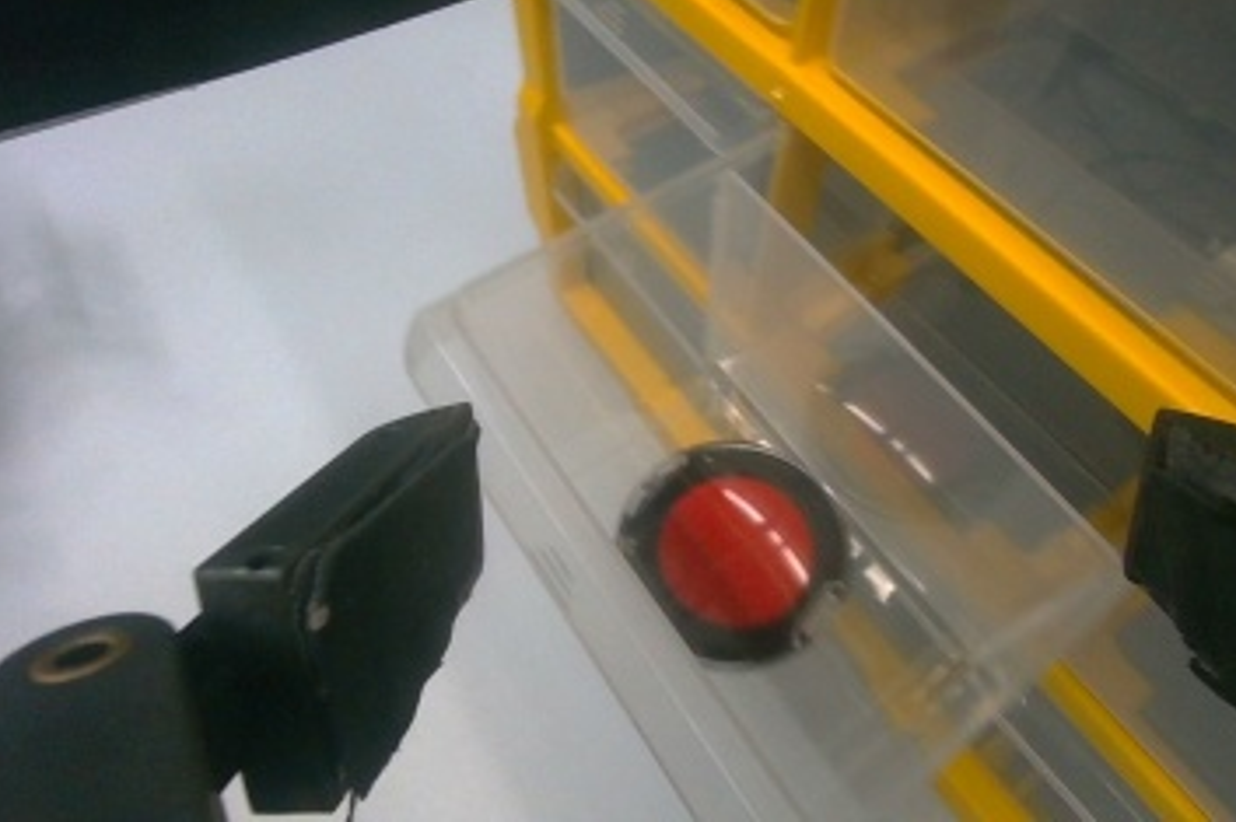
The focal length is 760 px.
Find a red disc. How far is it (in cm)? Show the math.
Pixel: (737, 550)
Edges: (660, 552), (814, 552)
Size in the image = 814 - 660 = 154 px
Real size ≈ 4.0 cm
Depth = focal length * real size / size in the image = 760 * 4.0 / 154 = 19.7 cm
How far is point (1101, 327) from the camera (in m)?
0.132
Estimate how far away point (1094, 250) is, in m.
0.133
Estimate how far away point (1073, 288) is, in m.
0.137
